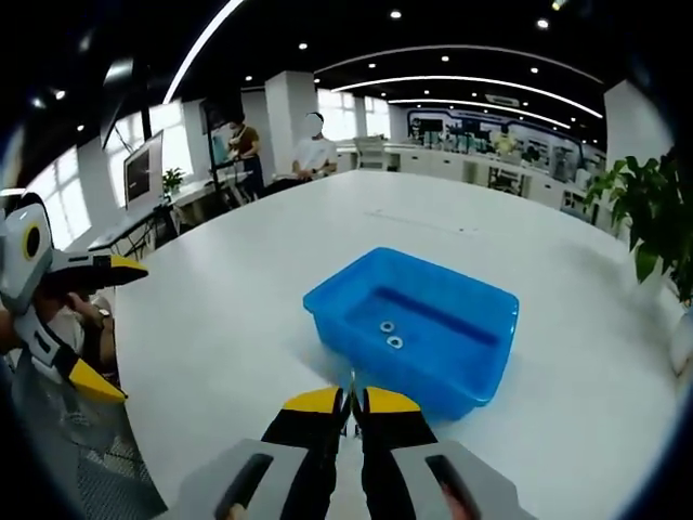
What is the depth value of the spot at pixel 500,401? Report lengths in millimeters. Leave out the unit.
145
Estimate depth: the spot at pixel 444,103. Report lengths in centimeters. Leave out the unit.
418
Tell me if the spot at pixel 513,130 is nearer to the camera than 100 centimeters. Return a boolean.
False
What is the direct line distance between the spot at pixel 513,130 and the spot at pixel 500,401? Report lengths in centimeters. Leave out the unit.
527
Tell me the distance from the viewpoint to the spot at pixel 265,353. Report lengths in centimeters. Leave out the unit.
21
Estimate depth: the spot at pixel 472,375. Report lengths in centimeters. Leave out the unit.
17
